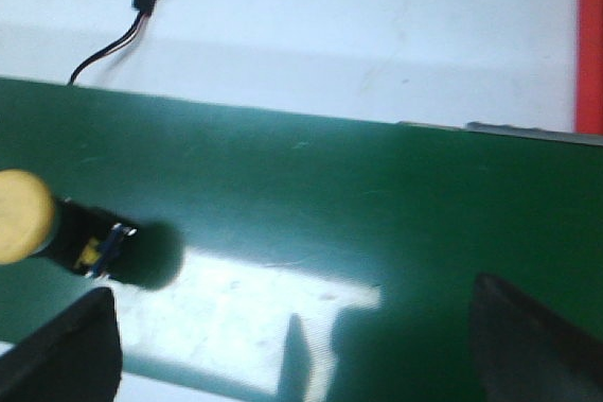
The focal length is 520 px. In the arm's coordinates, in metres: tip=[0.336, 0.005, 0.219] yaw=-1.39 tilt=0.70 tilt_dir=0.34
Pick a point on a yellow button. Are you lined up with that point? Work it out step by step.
Yellow button: at (9, 209)
Where the gripper would land, going straight down: (339, 339)
Offset right in the image ≈ -0.117 m
Offset up in the image ≈ 0.048 m
Image right, in the arm's axes = (cos(yaw), sin(yaw)) = (cos(-1.39), sin(-1.39)) = (0.180, -0.984)
Image up, in the arm's axes = (-sin(yaw), cos(yaw)) = (0.984, 0.180)
Move = offset right × image right + offset up × image up = -0.117 × (0.180, -0.984) + 0.048 × (0.984, 0.180) = (0.026, 0.124) m
Goal = tip + move = (0.336, 0.005) + (0.026, 0.124) = (0.362, 0.129) m
Length of the move = √(0.026² + 0.124²) = 0.127 m
Lined up (within 0.02 m)? 0.127 ≥ 0.02, so no
